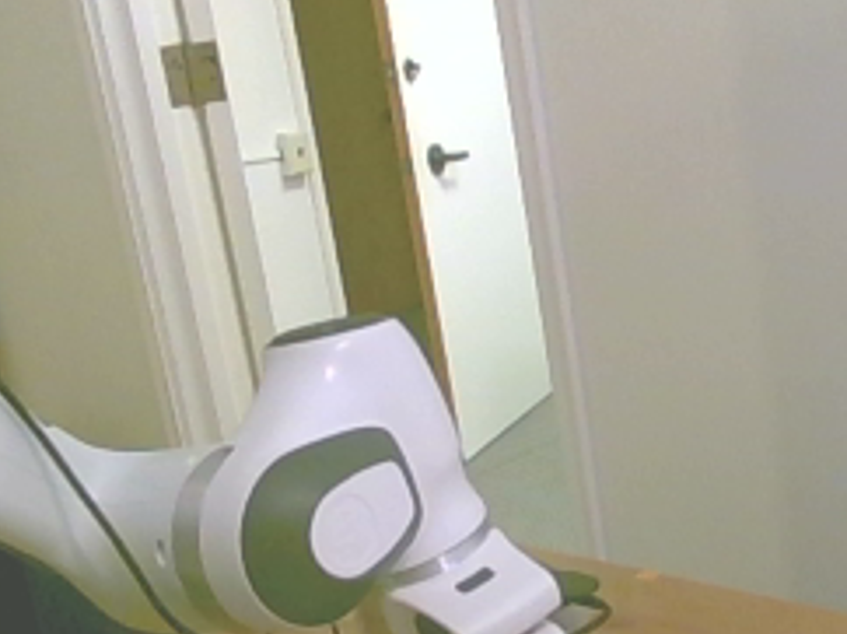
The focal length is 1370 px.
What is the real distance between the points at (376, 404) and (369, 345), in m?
0.031
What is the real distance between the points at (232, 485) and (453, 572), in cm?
13.9
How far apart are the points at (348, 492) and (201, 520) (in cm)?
6.8
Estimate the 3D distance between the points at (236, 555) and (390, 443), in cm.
9.6
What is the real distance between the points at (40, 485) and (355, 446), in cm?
14.9
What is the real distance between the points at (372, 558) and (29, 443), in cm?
17.0
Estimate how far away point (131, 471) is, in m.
0.696
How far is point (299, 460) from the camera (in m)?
0.644
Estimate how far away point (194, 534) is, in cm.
64.1
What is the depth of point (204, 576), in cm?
64.0
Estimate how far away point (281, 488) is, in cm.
63.2
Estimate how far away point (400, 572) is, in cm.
72.5
